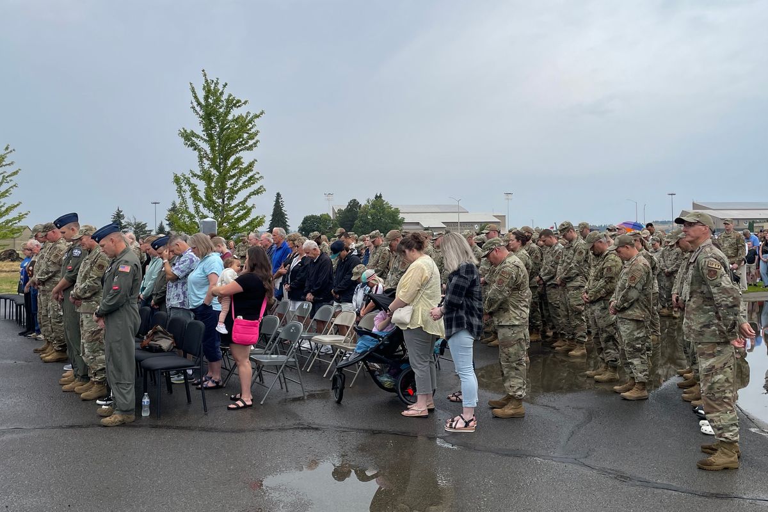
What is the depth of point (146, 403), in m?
6.555
